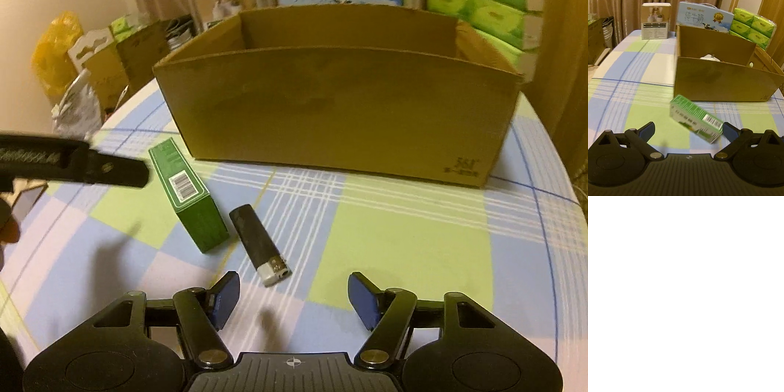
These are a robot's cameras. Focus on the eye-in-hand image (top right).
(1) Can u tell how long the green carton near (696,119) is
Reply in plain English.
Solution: Measured end to end, the green carton near (696,119) is approximately 11.4 cm.
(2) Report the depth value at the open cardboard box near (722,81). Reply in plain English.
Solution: The z-distance from the camera to the open cardboard box near (722,81) is 24.5 cm.
